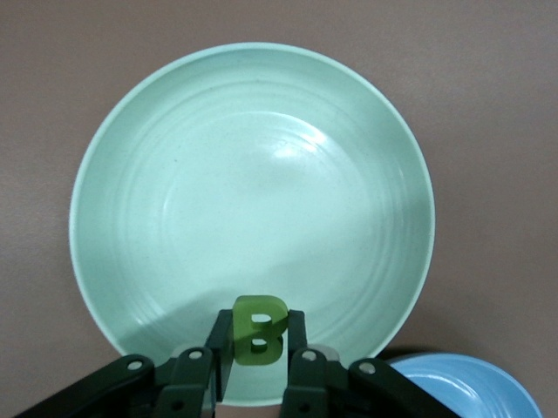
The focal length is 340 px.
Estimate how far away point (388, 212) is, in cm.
21.1
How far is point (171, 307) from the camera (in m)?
0.196
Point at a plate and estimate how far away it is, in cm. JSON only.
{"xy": [255, 170], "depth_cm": 20.0}
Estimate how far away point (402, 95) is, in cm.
21.8
